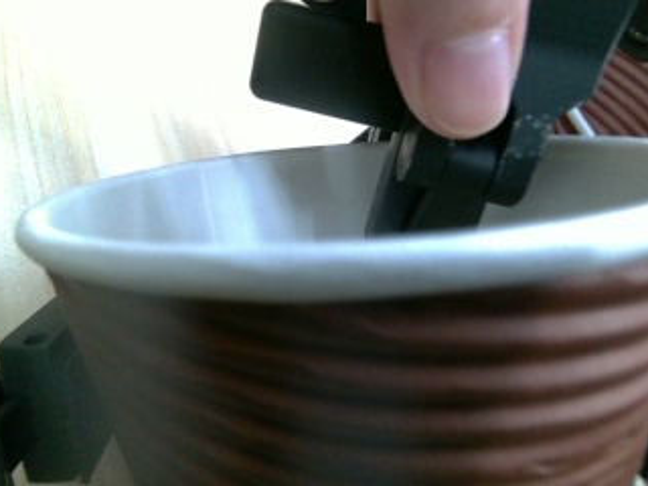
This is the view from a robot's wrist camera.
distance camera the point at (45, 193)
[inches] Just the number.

5.7

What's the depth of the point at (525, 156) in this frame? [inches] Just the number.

3.4

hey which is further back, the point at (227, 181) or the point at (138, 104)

point at (138, 104)

